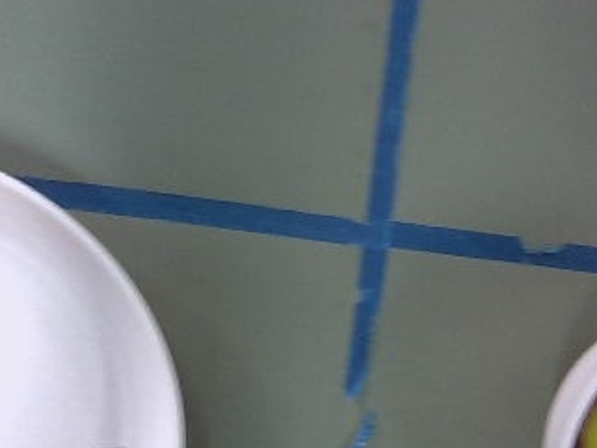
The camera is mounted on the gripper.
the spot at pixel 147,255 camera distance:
12 inches
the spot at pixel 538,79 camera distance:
12 inches
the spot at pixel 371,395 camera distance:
13 inches
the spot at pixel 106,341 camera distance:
12 inches
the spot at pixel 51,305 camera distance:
12 inches
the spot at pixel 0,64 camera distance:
12 inches
